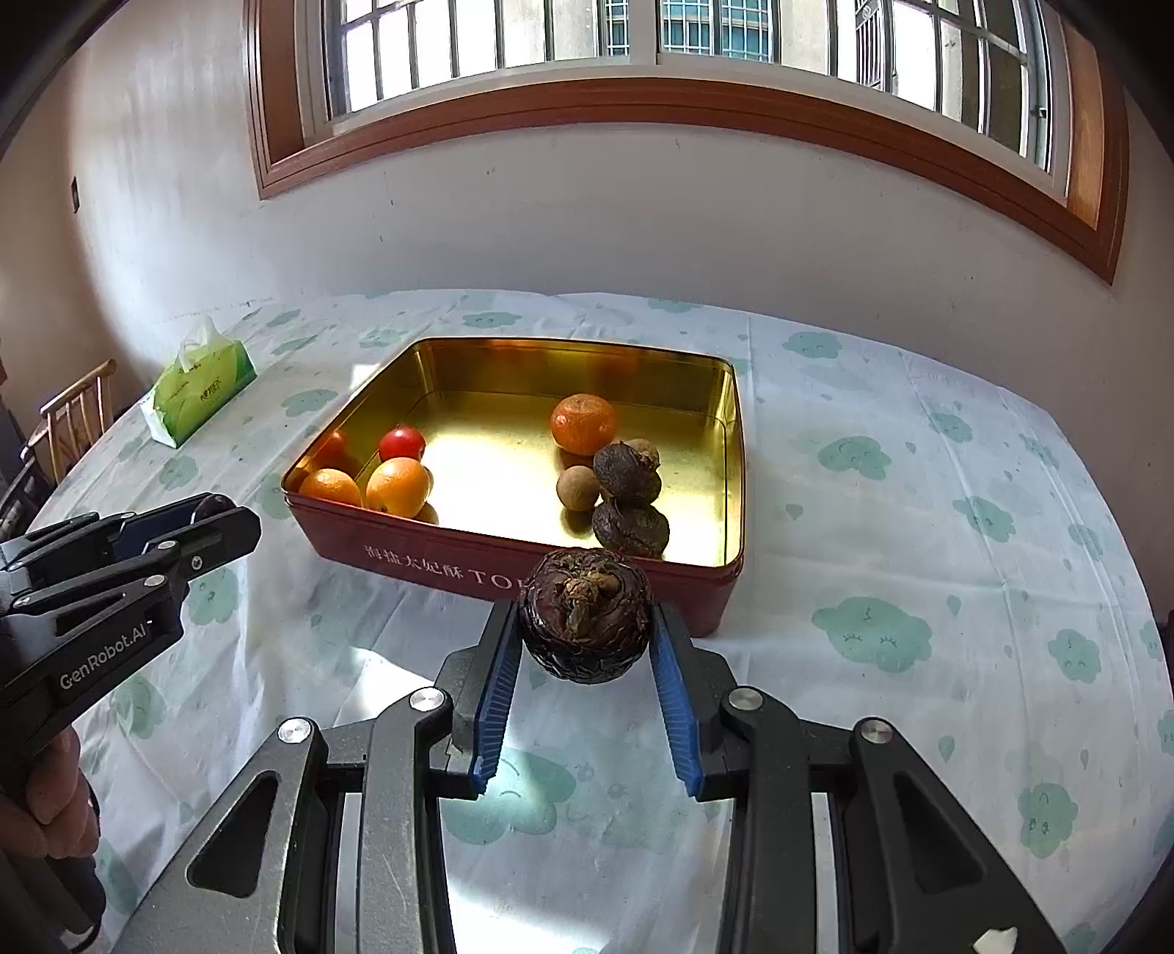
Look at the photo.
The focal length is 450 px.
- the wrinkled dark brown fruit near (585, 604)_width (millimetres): 33
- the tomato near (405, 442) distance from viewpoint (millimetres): 265
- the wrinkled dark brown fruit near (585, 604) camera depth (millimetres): 108
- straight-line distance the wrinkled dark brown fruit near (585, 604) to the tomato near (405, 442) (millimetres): 203
